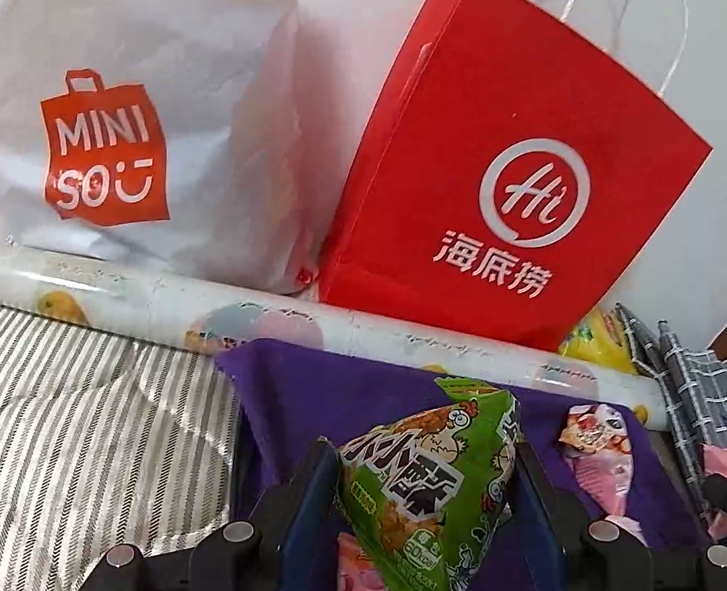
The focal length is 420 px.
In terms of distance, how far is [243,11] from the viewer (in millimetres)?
167

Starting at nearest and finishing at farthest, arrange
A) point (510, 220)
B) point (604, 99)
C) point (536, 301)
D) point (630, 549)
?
point (630, 549)
point (604, 99)
point (510, 220)
point (536, 301)

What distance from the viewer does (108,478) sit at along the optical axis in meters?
0.163

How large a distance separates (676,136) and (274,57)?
10.97 inches

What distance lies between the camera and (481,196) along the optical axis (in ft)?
0.894

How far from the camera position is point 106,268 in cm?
22.1

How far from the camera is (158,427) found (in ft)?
0.654

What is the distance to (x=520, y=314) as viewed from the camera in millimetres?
328

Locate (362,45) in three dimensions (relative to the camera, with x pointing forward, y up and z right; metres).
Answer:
(0.295, 0.205, -0.008)

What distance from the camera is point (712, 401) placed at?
1.269 feet

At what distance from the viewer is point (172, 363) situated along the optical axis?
0.237 meters

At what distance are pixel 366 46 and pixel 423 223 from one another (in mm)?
161

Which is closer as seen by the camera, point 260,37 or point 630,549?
point 630,549

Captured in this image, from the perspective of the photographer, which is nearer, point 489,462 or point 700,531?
point 489,462

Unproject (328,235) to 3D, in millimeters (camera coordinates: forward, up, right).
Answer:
(373, 54, -32)

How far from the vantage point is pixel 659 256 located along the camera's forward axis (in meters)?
0.433

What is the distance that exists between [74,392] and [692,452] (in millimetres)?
531

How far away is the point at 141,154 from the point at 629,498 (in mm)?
418

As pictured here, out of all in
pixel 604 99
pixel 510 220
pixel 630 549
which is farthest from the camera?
pixel 510 220

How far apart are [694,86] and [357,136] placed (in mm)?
363

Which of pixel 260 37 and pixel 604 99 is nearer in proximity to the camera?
pixel 260 37

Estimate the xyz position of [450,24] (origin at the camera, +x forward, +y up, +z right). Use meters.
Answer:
(0.203, 0.161, 0.044)

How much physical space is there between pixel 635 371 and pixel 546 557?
1.460ft
